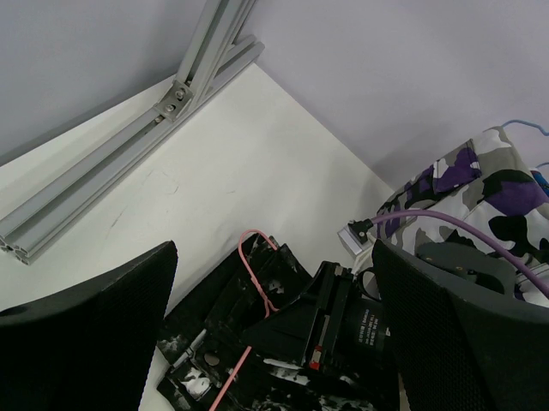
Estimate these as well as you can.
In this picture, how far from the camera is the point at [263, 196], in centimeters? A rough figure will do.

56

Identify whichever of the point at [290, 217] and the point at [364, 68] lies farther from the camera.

point at [364, 68]

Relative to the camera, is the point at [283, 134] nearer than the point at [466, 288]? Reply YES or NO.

NO

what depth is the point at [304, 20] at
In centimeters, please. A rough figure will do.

66

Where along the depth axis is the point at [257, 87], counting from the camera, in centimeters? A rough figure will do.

71

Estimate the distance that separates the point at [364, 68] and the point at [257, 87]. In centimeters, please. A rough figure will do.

22

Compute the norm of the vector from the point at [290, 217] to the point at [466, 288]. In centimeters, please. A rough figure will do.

48

